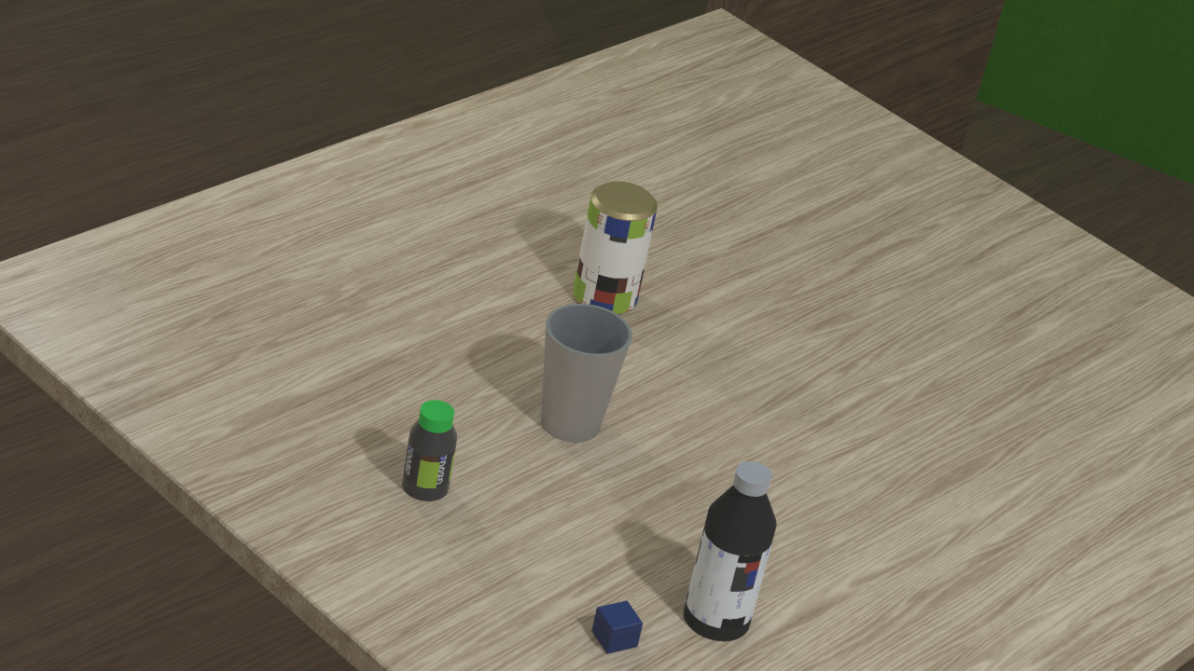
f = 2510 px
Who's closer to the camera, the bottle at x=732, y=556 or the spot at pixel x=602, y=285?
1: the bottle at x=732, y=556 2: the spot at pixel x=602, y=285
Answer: 1
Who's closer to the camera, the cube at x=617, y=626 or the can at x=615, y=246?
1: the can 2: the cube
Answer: 2
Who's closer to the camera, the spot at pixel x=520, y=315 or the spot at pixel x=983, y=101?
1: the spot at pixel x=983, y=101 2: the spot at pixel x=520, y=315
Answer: 2
